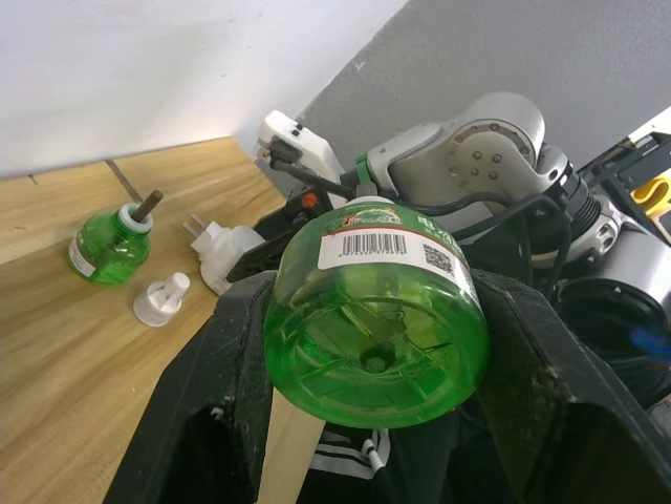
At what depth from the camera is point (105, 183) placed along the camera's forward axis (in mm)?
344

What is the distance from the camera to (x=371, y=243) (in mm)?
79

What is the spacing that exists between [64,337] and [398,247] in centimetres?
24.2

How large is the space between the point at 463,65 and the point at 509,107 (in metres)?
0.468

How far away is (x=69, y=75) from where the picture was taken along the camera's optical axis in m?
0.258

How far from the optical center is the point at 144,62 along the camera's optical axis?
11.93 inches

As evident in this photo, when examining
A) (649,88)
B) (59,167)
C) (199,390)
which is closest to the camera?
(199,390)

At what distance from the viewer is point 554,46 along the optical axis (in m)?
0.593

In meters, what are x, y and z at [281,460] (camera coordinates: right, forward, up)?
(-0.037, 0.298, -0.153)

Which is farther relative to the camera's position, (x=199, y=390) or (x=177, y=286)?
(x=177, y=286)

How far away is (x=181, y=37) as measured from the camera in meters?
0.312

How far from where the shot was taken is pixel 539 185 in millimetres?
238

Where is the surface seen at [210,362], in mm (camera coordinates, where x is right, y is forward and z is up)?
(-19, 64, -18)

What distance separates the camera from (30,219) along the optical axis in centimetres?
27.6

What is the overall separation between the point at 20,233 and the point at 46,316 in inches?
2.47

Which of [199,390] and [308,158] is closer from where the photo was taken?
[199,390]

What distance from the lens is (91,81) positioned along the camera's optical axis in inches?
10.94

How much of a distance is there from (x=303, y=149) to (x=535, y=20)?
0.503 meters

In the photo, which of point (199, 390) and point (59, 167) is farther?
point (59, 167)

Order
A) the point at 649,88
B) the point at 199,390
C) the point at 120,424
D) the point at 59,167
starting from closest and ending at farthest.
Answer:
the point at 199,390 < the point at 120,424 < the point at 59,167 < the point at 649,88

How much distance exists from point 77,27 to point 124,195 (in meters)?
0.146

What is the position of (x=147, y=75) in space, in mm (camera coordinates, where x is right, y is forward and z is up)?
(-143, 319, 133)

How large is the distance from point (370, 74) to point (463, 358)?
688 millimetres
